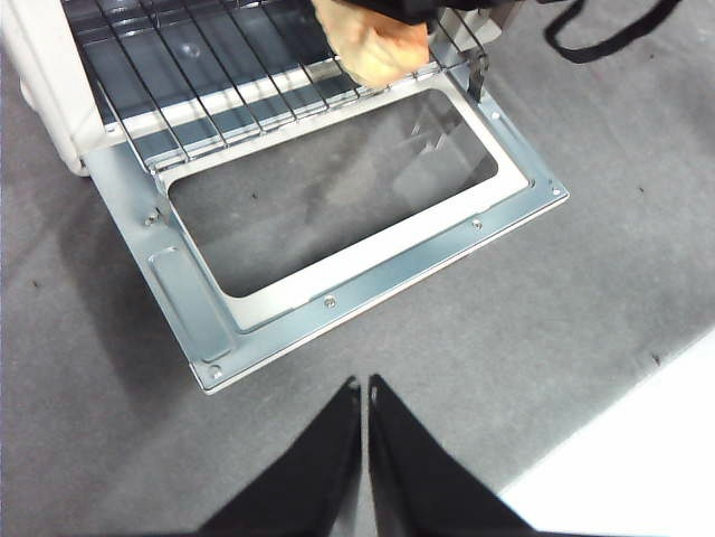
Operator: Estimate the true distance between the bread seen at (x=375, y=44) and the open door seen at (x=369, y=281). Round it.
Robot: about 14 cm
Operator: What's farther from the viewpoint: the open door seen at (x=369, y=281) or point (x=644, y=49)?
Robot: point (x=644, y=49)
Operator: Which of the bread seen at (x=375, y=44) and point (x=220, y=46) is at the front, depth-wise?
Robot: the bread seen at (x=375, y=44)
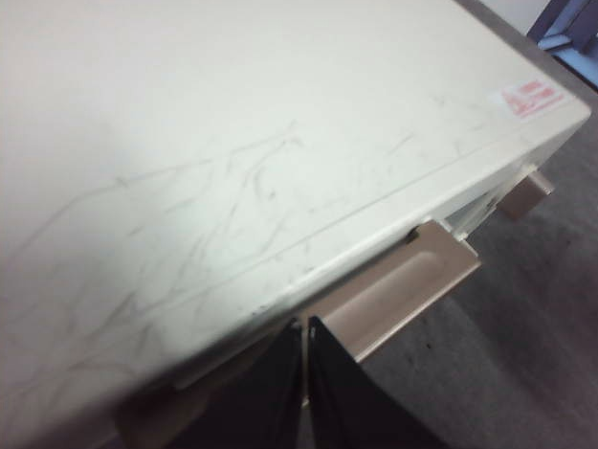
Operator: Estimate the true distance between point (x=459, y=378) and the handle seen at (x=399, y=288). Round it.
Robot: about 25 cm
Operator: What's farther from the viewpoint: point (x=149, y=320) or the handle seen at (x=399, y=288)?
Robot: the handle seen at (x=399, y=288)
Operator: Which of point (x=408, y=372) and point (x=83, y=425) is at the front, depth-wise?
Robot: point (x=83, y=425)
